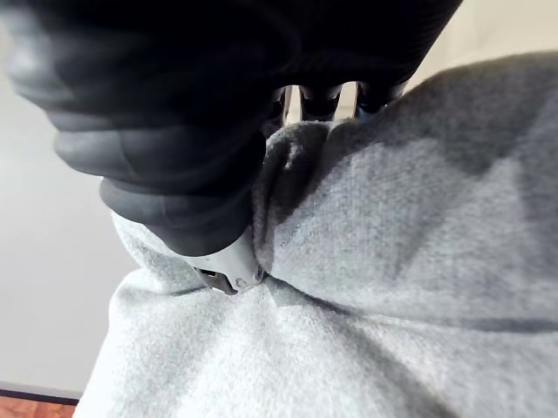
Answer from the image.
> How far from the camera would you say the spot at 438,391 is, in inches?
Roughly 2.5 inches from the viewpoint.
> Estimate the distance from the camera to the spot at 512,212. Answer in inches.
It's about 2.4 inches away.
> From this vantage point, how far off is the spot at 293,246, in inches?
Maybe 2.9 inches.
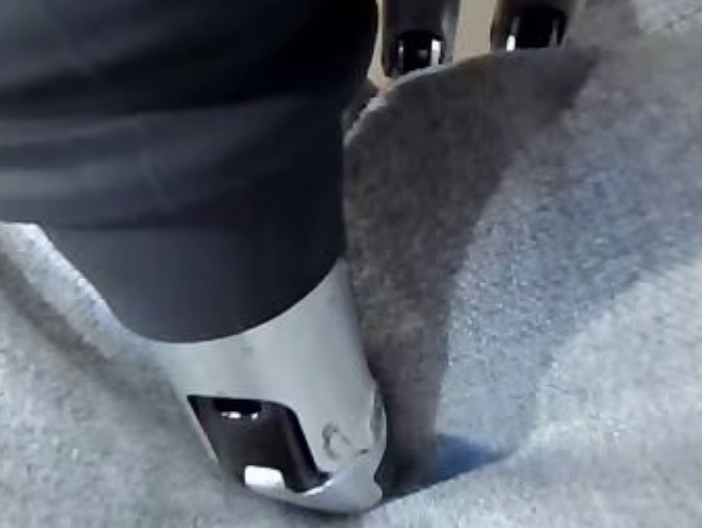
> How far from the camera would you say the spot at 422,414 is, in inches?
Roughly 3.6 inches from the viewpoint.
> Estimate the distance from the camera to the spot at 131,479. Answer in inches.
It's about 2.8 inches away.
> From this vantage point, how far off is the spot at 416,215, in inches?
Maybe 3.7 inches.
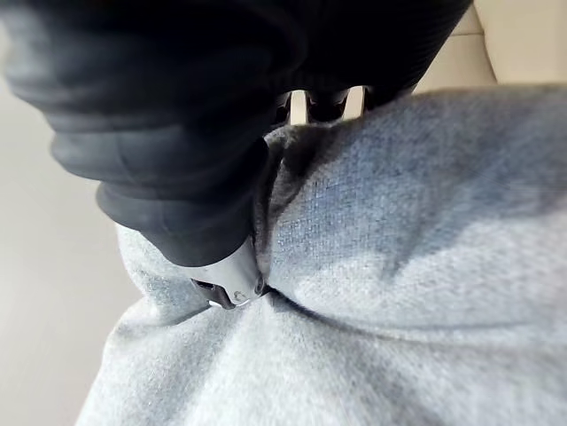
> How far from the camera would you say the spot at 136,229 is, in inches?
Roughly 2.7 inches from the viewpoint.
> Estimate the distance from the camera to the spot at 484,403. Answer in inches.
It's about 2.4 inches away.
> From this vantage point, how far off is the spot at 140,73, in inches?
Maybe 1.5 inches.
